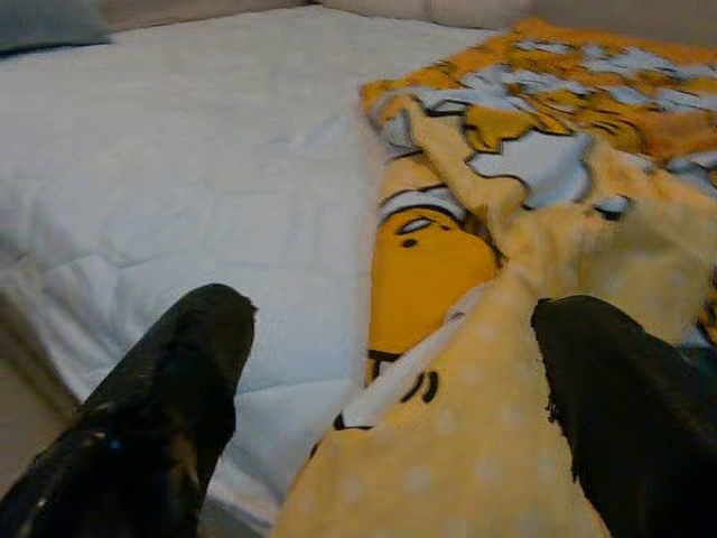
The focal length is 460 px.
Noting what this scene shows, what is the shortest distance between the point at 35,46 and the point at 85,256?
0.74 m

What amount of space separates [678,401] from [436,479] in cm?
14.9

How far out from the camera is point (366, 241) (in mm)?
407

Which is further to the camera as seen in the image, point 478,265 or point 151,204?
point 151,204

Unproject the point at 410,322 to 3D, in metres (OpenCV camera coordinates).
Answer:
(0.035, 0.038, 0.299)

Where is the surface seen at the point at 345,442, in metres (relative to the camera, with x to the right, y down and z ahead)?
(-0.006, 0.086, 0.221)

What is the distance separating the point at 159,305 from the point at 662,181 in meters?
0.44

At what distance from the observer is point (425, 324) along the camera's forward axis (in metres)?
0.29

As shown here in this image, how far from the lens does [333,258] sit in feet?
1.28

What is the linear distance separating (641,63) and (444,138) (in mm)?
742

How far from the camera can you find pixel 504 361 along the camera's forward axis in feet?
0.75

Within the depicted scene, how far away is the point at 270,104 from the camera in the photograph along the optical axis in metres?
0.71

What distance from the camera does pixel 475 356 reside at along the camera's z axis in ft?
0.75

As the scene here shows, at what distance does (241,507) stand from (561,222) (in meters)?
0.28

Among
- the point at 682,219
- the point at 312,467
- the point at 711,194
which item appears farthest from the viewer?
the point at 711,194

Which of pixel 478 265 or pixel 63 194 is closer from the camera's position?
pixel 478 265

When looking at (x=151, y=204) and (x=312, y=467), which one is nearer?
(x=312, y=467)

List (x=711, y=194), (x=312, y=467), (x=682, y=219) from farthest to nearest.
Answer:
(x=711, y=194) > (x=682, y=219) > (x=312, y=467)

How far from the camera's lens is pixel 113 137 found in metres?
0.61

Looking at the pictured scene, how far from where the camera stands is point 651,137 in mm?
576

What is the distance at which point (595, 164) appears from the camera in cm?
42.6

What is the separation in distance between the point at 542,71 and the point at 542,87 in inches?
5.55

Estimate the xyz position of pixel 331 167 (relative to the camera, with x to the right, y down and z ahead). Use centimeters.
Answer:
(-3.1, -11.3, 53.1)
